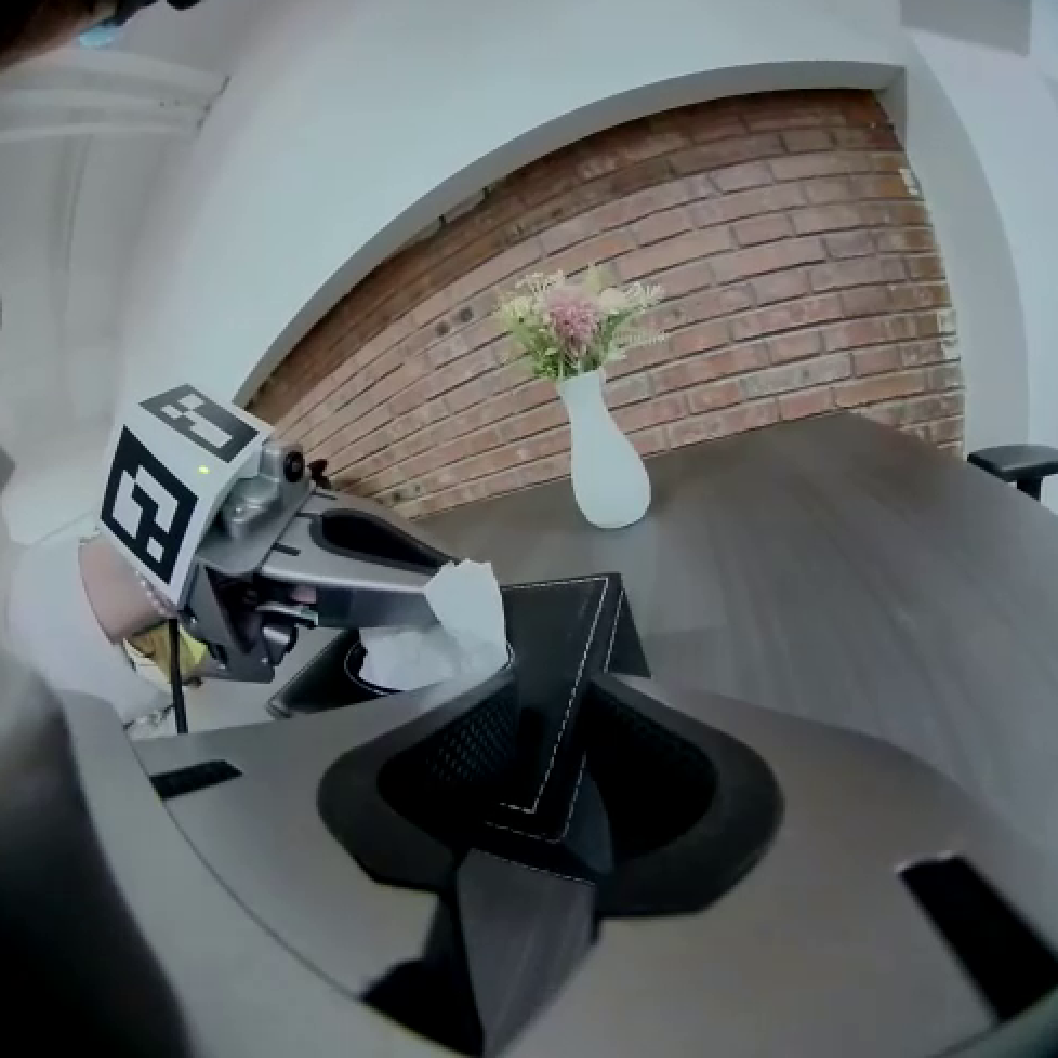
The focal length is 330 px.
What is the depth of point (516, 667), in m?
0.129
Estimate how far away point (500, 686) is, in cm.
9.7
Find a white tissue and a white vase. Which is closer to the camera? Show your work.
White tissue: at (466, 643), depth ≈ 14.6 cm
White vase: at (611, 479), depth ≈ 41.5 cm
Compare the depths: 14.6 < 41.5
Closer: white tissue
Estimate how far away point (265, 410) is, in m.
1.003
